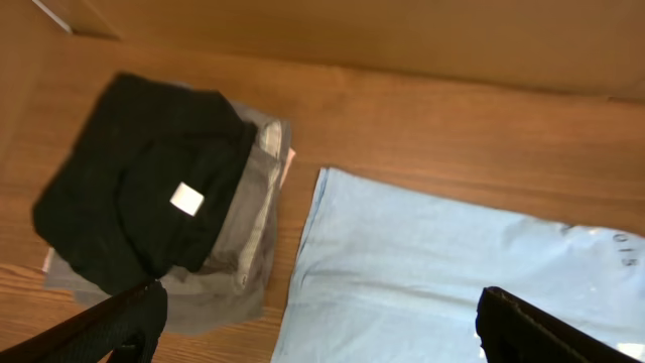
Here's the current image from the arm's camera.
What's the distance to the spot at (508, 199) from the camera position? That's 47 cm.
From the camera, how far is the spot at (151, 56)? It's about 54 cm away.
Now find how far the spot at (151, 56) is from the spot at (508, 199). About 60 cm.
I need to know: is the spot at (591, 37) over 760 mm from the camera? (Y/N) N
